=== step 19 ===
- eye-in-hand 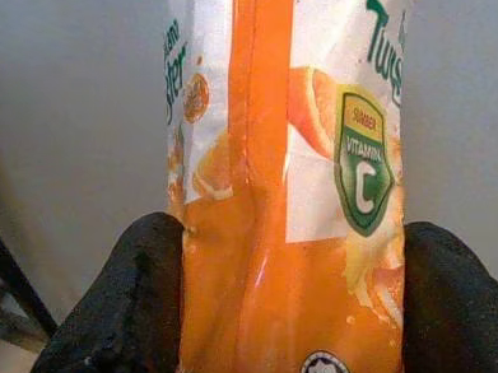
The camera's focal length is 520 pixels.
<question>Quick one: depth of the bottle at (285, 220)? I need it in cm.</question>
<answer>7.3 cm</answer>
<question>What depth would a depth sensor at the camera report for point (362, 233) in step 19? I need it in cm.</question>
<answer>7.6 cm</answer>
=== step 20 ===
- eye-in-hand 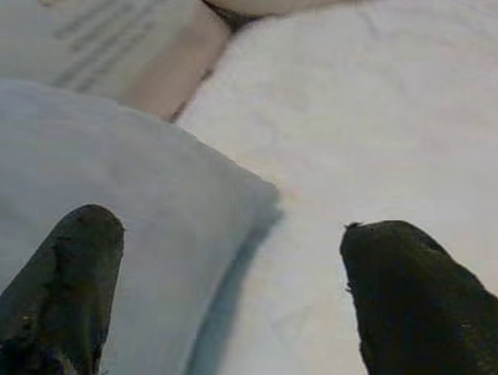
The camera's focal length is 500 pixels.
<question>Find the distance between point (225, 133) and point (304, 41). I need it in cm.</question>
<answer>28.9 cm</answer>
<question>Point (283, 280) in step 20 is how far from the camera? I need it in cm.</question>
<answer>33.1 cm</answer>
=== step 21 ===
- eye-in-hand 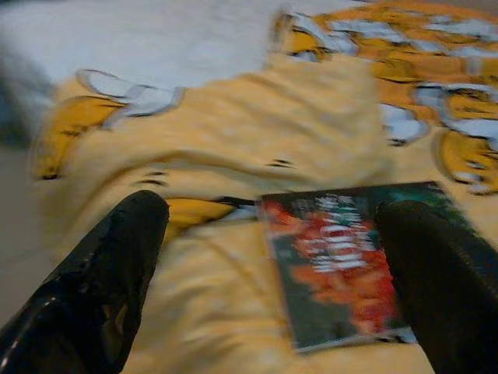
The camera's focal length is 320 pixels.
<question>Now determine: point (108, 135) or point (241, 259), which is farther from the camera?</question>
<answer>point (108, 135)</answer>
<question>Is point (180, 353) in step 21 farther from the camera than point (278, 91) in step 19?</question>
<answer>yes</answer>
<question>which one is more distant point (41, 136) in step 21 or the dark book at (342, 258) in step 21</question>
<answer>point (41, 136) in step 21</answer>
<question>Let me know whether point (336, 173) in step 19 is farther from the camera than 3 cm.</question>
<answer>yes</answer>
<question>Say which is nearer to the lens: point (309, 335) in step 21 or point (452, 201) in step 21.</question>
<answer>point (309, 335) in step 21</answer>
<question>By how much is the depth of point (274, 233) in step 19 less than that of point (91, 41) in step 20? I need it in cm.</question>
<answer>49.2 cm</answer>
